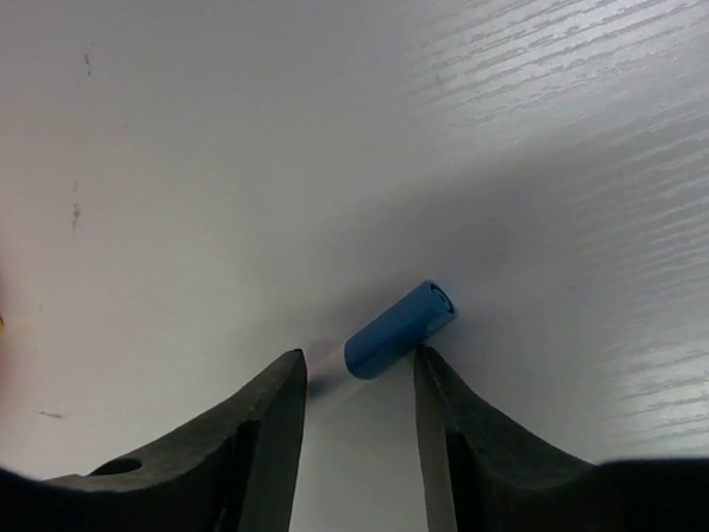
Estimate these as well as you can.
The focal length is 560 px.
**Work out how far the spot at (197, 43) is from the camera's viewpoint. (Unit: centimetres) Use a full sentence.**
Measured from the camera, the spot at (197, 43) is 15.4 cm away.

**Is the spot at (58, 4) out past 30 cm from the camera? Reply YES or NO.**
NO.

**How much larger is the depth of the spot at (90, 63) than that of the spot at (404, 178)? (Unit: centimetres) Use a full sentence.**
Taking the spot at (404, 178) as the reference, the spot at (90, 63) is farther away by 2.3 cm.

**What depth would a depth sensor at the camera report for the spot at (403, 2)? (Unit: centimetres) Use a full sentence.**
The spot at (403, 2) lies at roughly 13.5 cm from the camera.

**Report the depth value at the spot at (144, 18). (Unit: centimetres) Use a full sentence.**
Relative to the camera, the spot at (144, 18) sits at a depth of 15.8 cm.

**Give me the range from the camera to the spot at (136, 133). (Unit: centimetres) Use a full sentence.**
In this image, the depth of the spot at (136, 133) is roughly 16.6 cm.

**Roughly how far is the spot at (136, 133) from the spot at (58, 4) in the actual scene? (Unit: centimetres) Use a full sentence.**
The segment joining the spot at (136, 133) and the spot at (58, 4) has a length of 4.3 cm.

